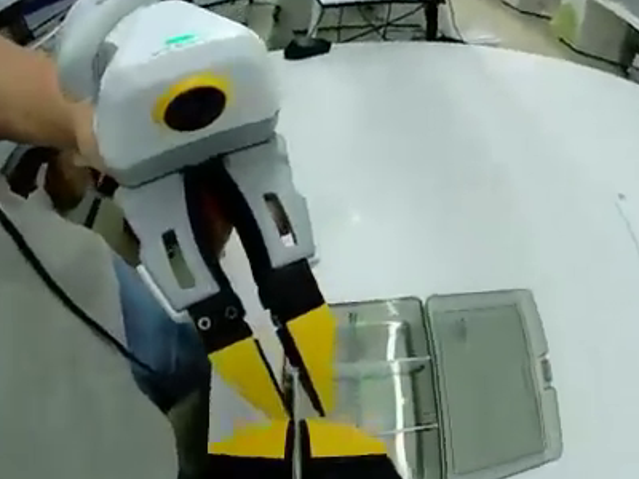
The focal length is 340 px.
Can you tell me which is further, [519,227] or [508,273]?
[519,227]

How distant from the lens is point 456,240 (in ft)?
1.16

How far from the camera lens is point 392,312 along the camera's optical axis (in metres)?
0.29

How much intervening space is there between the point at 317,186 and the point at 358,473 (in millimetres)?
367

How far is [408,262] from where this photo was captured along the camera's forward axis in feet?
1.12

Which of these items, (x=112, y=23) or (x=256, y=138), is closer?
(x=112, y=23)

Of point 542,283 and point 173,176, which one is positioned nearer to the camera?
point 173,176

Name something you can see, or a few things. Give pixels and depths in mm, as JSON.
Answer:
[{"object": "white table", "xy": [499, 184], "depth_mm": 398}, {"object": "guide fixture", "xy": [379, 390], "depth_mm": 272}]

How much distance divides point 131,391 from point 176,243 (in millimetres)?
185

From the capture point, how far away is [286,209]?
150 mm

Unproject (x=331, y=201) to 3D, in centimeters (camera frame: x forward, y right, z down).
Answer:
(39.8, 1.5, -4.4)

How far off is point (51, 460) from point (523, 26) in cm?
430.0

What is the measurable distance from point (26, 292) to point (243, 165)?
0.17 meters

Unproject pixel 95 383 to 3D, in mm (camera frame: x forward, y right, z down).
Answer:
(191, -164, 104)

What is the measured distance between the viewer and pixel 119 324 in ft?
0.85

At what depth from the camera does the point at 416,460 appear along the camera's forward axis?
9.04 inches

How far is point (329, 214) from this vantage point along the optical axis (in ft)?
1.27

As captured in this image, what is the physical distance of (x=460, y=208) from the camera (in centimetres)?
37.9
